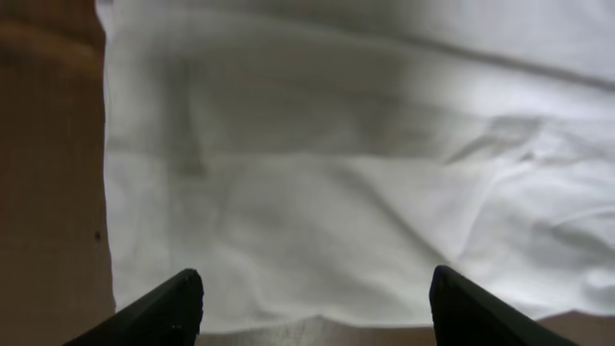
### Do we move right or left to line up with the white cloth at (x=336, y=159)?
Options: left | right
right

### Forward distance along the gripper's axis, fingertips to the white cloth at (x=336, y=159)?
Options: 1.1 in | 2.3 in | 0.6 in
2.3 in

